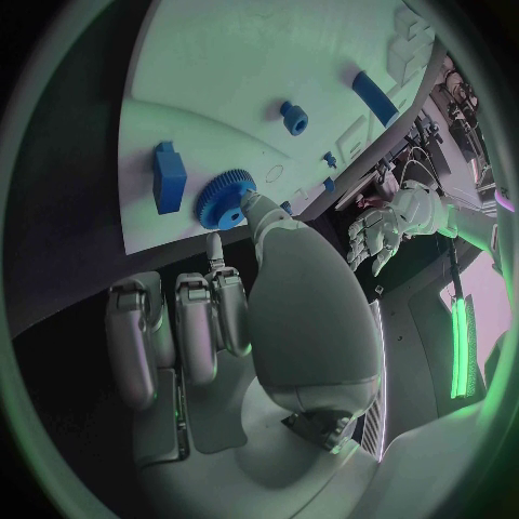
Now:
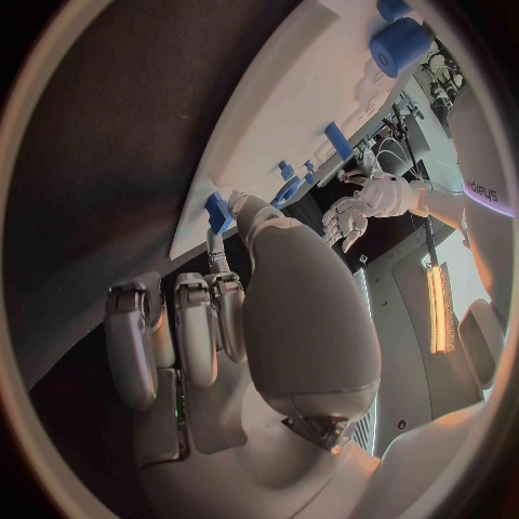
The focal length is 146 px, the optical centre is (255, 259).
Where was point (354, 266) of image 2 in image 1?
[368, 296]
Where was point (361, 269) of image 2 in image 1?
[376, 301]
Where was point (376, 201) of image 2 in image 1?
[413, 213]
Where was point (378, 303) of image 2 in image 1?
[393, 338]
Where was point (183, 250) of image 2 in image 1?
[152, 233]
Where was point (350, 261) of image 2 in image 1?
[366, 291]
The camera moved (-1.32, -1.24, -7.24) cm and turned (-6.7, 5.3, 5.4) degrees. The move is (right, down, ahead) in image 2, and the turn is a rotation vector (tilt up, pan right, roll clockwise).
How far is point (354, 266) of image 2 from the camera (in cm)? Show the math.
Match in image 1: (368, 296)
Lens distortion: too large to triangulate
Depth ≈ 272.3 cm
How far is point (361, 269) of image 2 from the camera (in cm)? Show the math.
Match in image 1: (376, 301)
Lens distortion: too large to triangulate
Depth ≈ 258.2 cm
